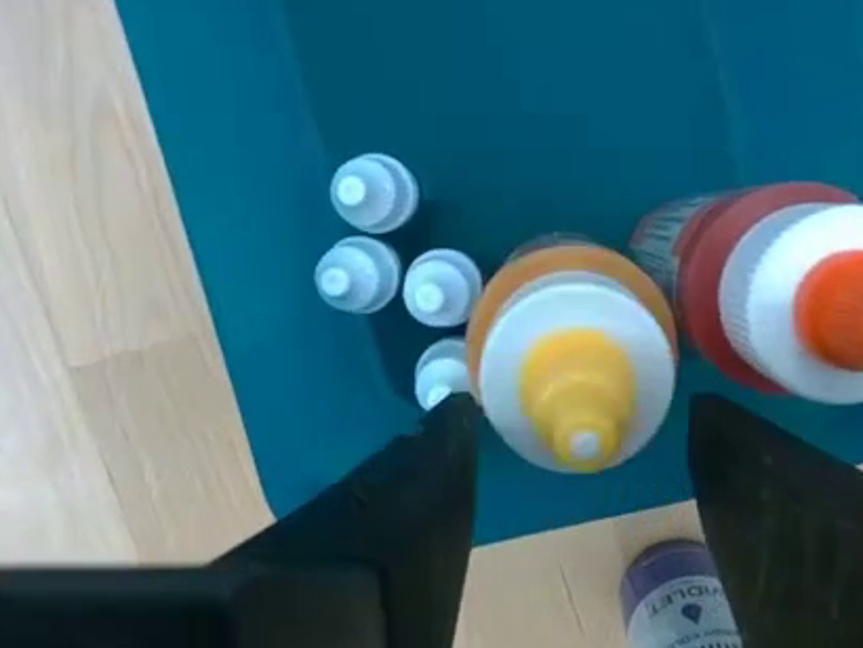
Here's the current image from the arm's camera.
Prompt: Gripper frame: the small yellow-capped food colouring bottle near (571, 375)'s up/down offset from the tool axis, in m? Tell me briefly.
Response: A correction of 0.021 m up.

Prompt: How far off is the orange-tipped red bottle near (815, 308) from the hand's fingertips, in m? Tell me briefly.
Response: About 0.043 m straight-line.

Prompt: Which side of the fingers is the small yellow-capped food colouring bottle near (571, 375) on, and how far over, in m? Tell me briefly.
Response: Roughly 0.004 m left.

